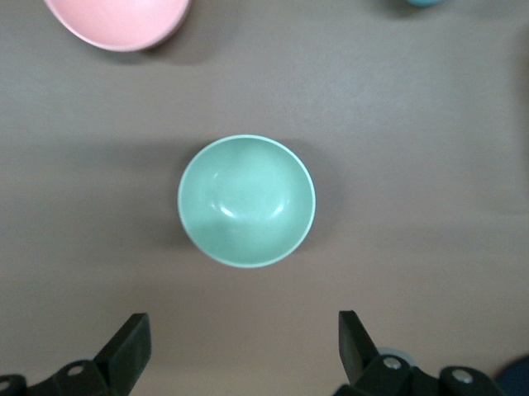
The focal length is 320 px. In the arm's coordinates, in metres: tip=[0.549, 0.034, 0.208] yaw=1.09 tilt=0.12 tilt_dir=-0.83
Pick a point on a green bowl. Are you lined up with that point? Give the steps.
Green bowl: at (246, 197)
Spot straight below the gripper: (262, 212)
Gap right in the picture ≈ -0.017 m
Gap up in the picture ≈ 0.017 m
Picture right, in the arm's axes = (cos(yaw), sin(yaw)) = (cos(1.09), sin(1.09)) = (0.462, 0.887)
Picture up, in the arm's axes = (-sin(yaw), cos(yaw)) = (-0.887, 0.462)
Move = gap right × picture right + gap up × picture up = -0.017 × (0.462, 0.887) + 0.017 × (-0.887, 0.462) = (-0.023, -0.007) m
Goal = tip + move = (0.549, 0.034) + (-0.023, -0.007) = (0.526, 0.027) m
Distance to move = √((-0.023)² + (-0.007)²) = 0.024 m
Lined up (within 0.02 m)? 0.024 ≥ 0.02, so no
